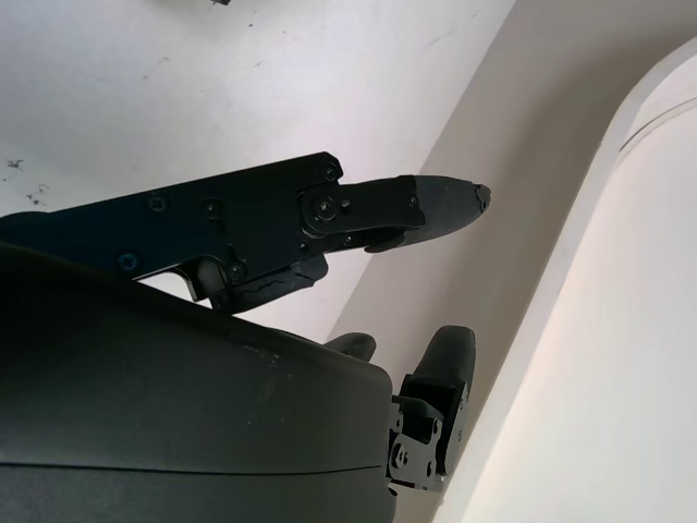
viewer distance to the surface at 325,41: 36.7 centimeters
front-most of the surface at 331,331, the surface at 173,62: the surface at 173,62
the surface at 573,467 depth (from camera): 58.8 centimeters
